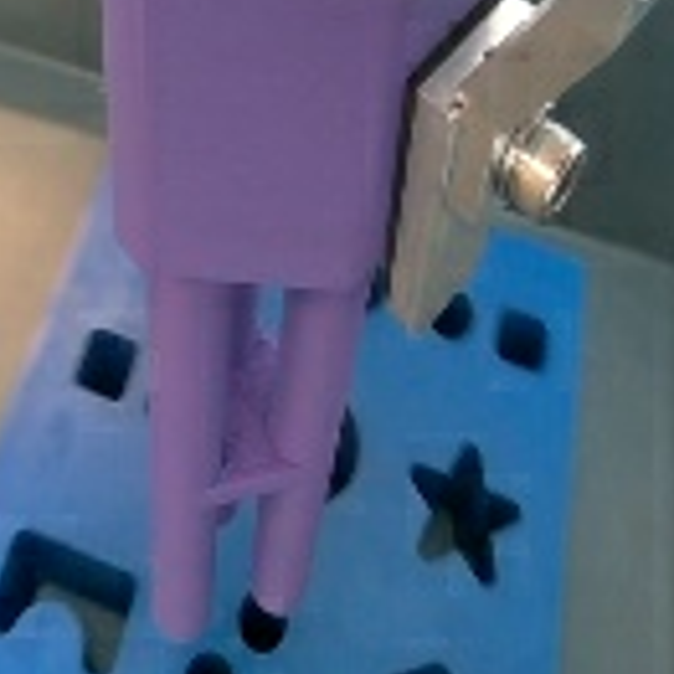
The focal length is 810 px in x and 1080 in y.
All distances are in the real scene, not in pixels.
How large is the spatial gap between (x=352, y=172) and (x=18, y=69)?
0.404m

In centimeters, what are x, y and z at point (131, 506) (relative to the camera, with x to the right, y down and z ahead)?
(-8.1, 5.0, 31.0)

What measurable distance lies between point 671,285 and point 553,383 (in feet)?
0.443

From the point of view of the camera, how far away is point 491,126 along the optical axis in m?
0.111

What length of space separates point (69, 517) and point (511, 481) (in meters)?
0.178

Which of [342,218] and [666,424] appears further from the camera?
[666,424]

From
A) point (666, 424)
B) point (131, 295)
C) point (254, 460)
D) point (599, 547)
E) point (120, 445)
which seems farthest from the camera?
point (666, 424)

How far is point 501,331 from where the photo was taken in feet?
1.246

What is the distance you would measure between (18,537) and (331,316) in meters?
0.205

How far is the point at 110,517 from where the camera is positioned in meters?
0.307

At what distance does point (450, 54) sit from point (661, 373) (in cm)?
35.3

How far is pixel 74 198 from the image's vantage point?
1.396ft

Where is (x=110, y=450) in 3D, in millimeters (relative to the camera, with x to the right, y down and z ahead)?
(-91, 34, 318)

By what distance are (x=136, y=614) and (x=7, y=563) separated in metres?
0.053

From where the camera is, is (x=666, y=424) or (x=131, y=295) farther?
(x=666, y=424)

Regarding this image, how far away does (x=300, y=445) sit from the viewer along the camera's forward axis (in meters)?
0.167

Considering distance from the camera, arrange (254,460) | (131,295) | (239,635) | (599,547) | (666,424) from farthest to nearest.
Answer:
(666,424)
(599,547)
(131,295)
(239,635)
(254,460)

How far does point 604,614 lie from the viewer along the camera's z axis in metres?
0.373

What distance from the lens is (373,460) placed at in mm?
332

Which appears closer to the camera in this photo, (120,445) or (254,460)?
(254,460)

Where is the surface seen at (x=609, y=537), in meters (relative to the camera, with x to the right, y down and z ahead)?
(0.127, 0.070, 0.389)

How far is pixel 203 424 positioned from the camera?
15.3cm

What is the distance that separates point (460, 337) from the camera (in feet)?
1.233
